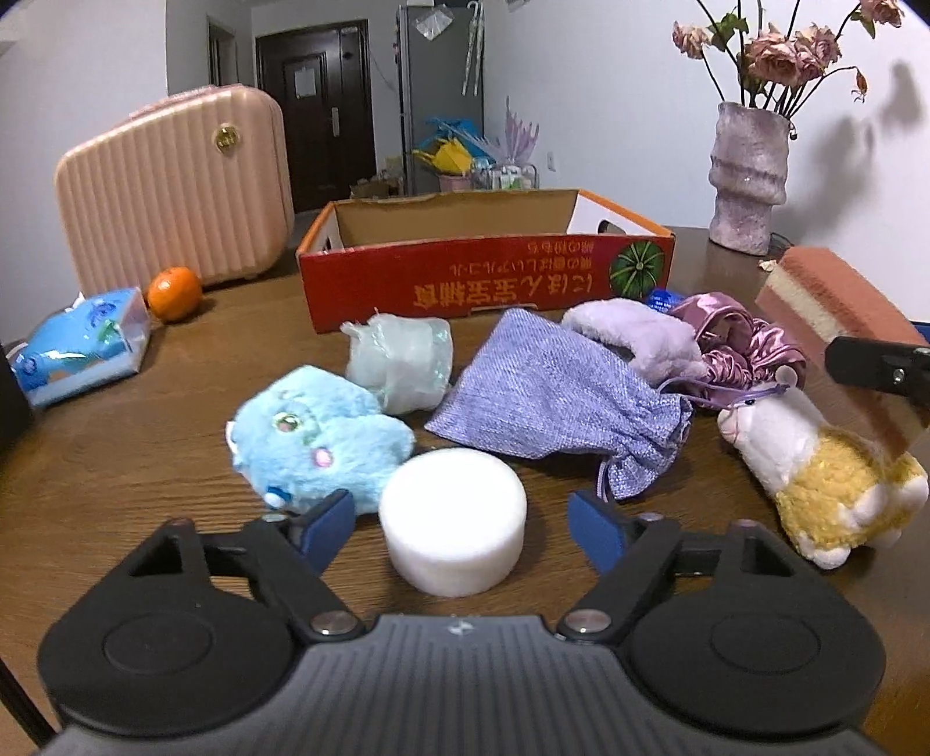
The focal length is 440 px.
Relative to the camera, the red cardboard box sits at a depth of 0.320 m.
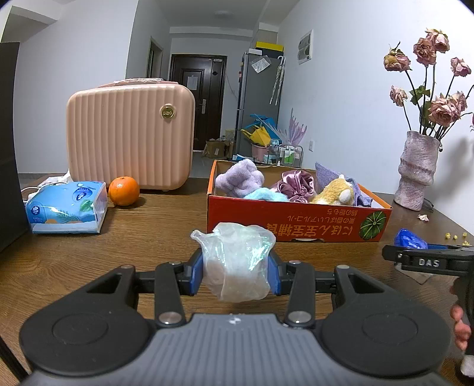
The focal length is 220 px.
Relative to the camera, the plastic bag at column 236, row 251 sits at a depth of 0.130 m.
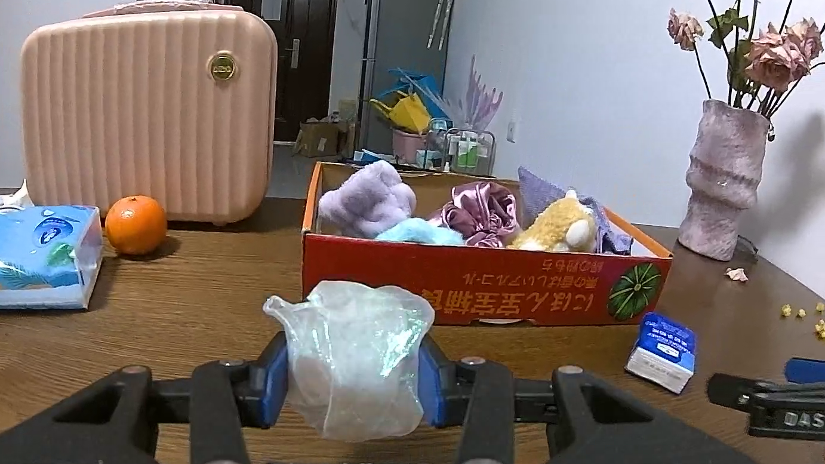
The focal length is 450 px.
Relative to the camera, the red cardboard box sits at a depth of 0.322 m.
